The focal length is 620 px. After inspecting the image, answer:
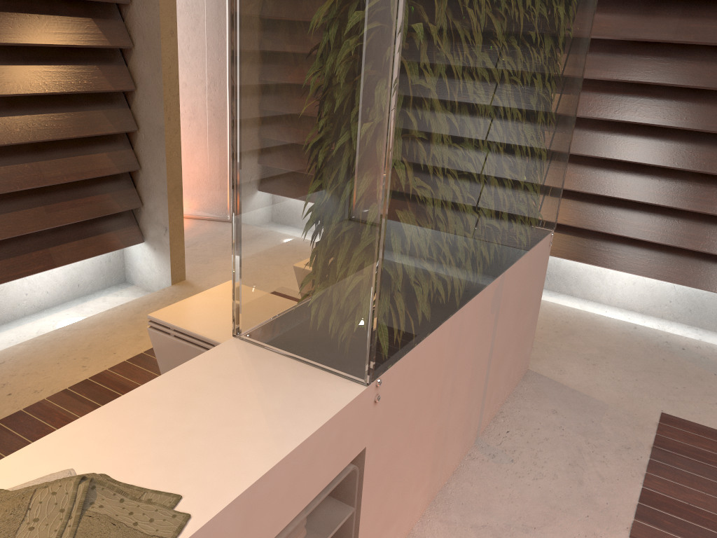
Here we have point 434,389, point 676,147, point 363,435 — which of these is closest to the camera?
point 363,435

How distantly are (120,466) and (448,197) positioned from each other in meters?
0.83

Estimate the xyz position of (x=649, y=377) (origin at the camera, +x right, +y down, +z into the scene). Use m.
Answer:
(1.22, 0.46, 2.61)

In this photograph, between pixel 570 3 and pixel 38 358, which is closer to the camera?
pixel 570 3

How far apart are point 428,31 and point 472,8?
0.20 meters

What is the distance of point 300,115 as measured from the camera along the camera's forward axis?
3.73 feet

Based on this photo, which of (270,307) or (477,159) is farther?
(477,159)

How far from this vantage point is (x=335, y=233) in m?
1.17

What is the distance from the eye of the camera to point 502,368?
219cm

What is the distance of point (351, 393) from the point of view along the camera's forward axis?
1207 mm

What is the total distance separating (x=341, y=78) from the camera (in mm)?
1072

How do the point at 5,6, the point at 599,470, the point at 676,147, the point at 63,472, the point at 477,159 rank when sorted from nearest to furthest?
1. the point at 63,472
2. the point at 477,159
3. the point at 599,470
4. the point at 5,6
5. the point at 676,147

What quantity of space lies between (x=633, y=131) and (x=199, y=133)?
8.65 ft

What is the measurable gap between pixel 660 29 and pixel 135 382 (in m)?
2.78

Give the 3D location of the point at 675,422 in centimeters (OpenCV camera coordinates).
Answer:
(117, 57, 229)

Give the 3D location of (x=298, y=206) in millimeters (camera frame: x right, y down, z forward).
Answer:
(-115, -121, 1195)

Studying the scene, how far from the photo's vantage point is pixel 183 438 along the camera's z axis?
1040 mm

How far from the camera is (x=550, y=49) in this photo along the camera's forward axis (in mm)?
1765

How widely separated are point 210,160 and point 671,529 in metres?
3.39

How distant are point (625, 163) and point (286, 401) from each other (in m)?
2.65

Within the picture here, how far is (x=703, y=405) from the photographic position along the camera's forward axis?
2.43 m

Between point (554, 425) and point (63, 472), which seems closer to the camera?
point (63, 472)

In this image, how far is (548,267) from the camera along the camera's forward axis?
364 centimetres
